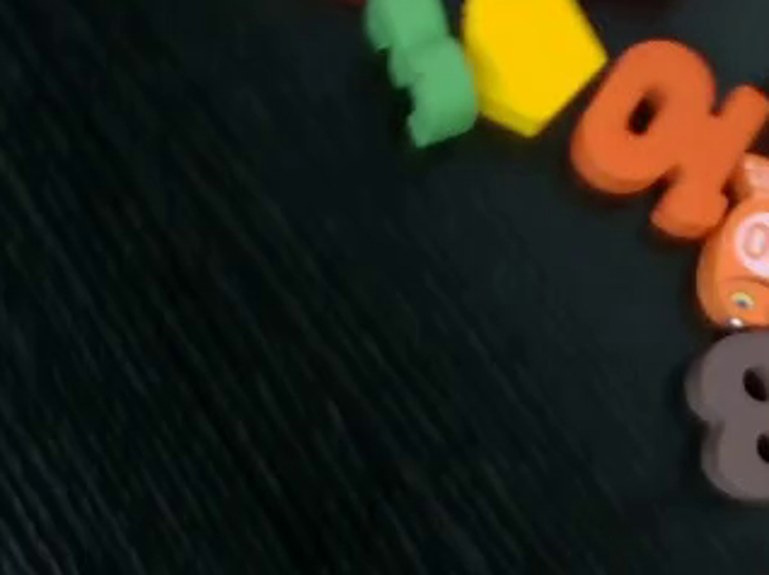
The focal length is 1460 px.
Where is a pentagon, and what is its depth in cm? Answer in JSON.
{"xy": [533, 54], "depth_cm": 34.4}
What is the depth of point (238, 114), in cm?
34.9
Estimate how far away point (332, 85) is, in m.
0.351
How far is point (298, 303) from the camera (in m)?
0.337
